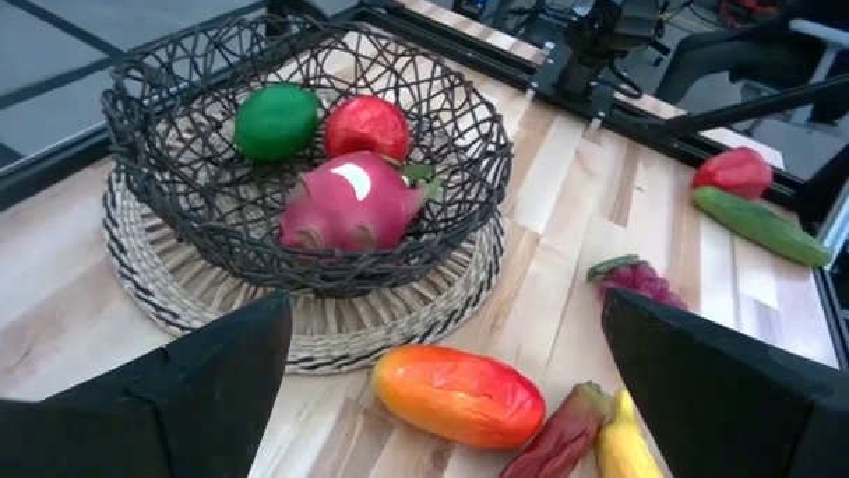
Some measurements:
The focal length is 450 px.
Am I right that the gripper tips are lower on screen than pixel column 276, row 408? No
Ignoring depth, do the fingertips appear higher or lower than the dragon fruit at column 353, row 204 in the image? Lower
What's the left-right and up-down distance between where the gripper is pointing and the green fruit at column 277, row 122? 132 mm left, 7 mm up
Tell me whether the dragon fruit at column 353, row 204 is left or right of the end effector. Left
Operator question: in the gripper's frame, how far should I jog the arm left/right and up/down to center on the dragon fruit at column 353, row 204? 48 mm left, 35 mm down
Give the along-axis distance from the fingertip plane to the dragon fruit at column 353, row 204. 208 mm
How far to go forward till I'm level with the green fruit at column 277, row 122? 333 mm
